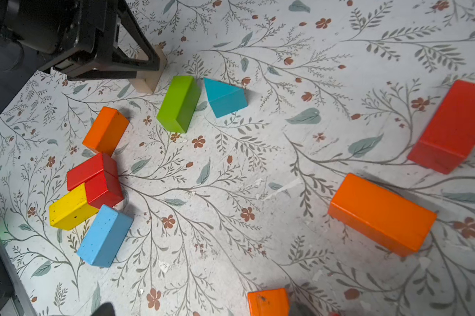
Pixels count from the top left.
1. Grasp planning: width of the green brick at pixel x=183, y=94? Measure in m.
~0.039 m
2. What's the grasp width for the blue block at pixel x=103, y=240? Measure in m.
~0.038 m
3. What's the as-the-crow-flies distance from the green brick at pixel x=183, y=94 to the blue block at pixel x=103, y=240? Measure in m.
~0.180 m
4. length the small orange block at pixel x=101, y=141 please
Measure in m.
~0.061 m
